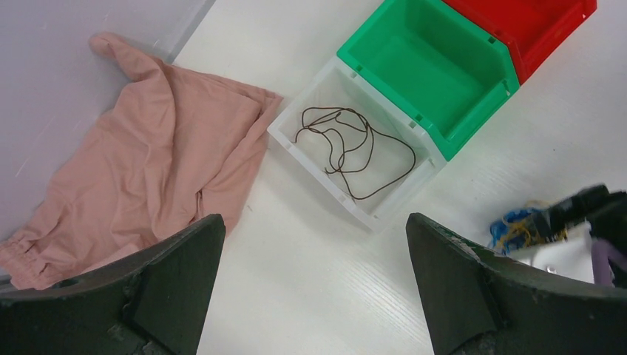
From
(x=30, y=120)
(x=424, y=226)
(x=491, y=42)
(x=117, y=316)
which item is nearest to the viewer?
(x=117, y=316)

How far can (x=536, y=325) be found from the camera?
2.39 inches

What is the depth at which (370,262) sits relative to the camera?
417 millimetres

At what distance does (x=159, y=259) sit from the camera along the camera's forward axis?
0.295 feet

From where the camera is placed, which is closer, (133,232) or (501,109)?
(501,109)

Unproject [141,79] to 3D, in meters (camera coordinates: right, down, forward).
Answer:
(-0.256, -0.143, 0.459)

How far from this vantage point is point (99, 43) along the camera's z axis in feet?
1.372

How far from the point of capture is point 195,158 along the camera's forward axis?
465 mm

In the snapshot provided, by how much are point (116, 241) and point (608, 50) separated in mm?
685

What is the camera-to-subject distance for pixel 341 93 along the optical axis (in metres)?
0.419

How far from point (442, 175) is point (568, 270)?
201mm

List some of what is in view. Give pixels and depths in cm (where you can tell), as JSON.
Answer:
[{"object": "crumpled pink cloth", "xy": [148, 148], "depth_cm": 45.1}, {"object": "clear white bin", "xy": [310, 158]}]

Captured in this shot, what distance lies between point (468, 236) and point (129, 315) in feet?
1.300

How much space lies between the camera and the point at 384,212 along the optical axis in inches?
14.89

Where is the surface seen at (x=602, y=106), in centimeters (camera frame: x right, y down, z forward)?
(33.8, -8.5, 37.7)

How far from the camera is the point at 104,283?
0.072 m

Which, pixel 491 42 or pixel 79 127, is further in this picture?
pixel 79 127

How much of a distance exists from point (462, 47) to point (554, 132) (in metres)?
0.152
